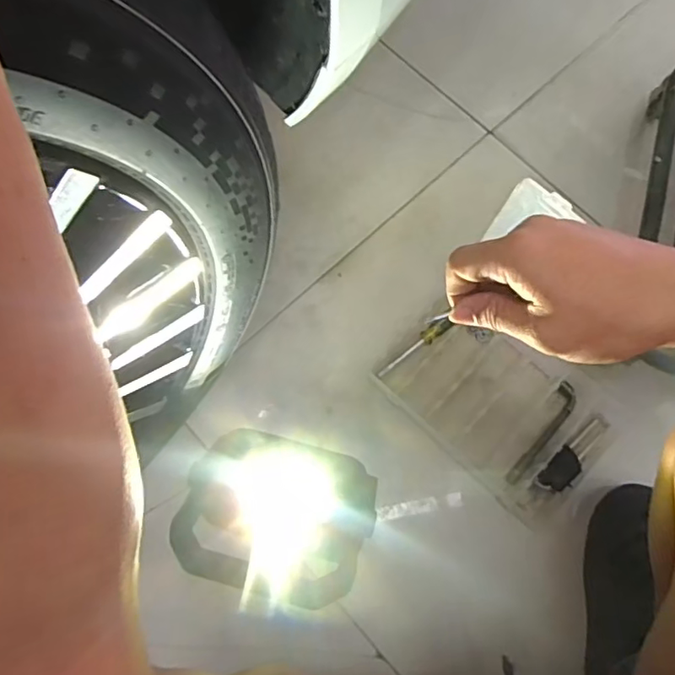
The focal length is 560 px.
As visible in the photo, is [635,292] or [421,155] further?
[421,155]

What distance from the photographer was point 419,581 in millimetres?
653

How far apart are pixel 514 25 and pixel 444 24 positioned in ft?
0.361

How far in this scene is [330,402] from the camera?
726mm

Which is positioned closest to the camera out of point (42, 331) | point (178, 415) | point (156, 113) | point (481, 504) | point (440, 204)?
point (42, 331)

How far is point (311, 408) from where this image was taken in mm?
729

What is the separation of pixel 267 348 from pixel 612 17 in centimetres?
76.0

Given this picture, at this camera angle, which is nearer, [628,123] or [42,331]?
[42,331]

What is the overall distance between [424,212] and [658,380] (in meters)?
0.369

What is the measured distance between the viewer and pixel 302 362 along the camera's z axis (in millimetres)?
761

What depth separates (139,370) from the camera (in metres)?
0.464

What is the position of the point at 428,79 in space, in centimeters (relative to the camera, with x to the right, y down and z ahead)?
(13.9, -39.8, 85.2)

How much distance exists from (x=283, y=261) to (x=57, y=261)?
0.598m

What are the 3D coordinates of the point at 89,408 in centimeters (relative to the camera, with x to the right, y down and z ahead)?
(-9.0, 2.6, 20.2)

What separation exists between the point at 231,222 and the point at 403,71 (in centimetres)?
59.1

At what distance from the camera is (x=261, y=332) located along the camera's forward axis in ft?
2.456

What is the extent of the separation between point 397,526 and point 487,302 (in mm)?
412

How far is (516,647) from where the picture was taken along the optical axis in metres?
0.632

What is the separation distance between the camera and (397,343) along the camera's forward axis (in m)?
0.712

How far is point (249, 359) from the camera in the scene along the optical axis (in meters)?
0.742

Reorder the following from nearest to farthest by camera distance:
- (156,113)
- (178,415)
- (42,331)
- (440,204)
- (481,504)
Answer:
(42,331), (156,113), (178,415), (481,504), (440,204)

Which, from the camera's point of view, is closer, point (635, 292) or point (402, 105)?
point (635, 292)

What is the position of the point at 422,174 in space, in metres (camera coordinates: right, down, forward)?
(0.125, -0.242, 0.818)
